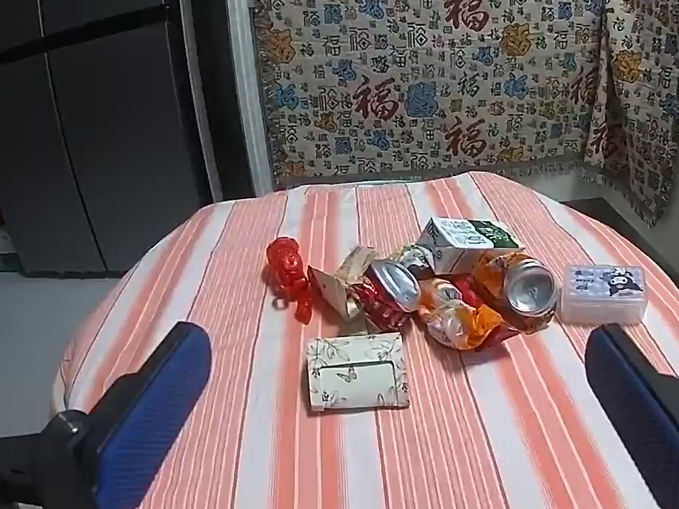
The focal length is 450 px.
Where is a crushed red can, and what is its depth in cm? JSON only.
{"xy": [393, 286], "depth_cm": 38.6}
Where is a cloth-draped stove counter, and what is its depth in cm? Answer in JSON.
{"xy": [463, 72], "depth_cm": 117.8}
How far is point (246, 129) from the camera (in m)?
1.14
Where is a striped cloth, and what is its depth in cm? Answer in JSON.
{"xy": [404, 479], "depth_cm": 28.2}
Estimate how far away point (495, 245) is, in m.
0.47
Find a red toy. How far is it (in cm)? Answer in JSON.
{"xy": [289, 271], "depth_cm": 47.1}
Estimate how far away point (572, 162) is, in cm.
134.1
